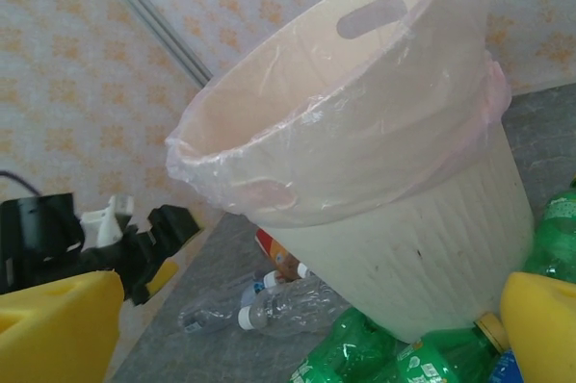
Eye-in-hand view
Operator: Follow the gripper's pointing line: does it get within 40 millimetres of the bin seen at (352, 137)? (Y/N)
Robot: Y
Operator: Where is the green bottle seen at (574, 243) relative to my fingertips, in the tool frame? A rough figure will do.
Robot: 221 millimetres right, then 137 millimetres down, then 179 millimetres forward
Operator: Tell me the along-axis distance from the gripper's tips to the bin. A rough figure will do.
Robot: 122 millimetres
